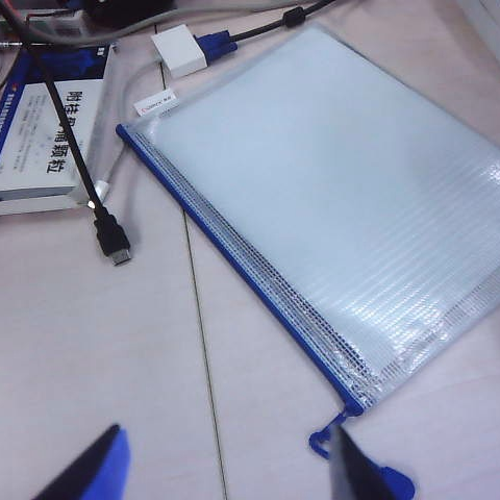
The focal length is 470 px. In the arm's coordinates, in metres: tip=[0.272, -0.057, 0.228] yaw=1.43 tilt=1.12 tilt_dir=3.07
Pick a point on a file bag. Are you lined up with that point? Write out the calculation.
File bag: at (346, 199)
Spot straight below the gripper: below the picture
Error right in the picture ≈ 0.044 m
Error up in the picture ≈ 0.233 m
Picture right, in the arm's axes = (cos(yaw), sin(yaw)) = (cos(1.43), sin(1.43)) = (0.140, 0.990)
Picture up, in the arm's axes = (-sin(yaw), cos(yaw)) = (-0.990, 0.140)
Move = error right × picture right + error up × picture up = 0.044 × (0.140, 0.990) + 0.233 × (-0.990, 0.140) = (-0.225, 0.076) m
Goal = tip + move = (0.272, -0.057) + (-0.225, 0.076) = (0.047, 0.019) m
Length of the move = √((-0.225)² + 0.076²) = 0.237 m
Lined up (within 0.02 m)? 0.237 ≥ 0.02, so no
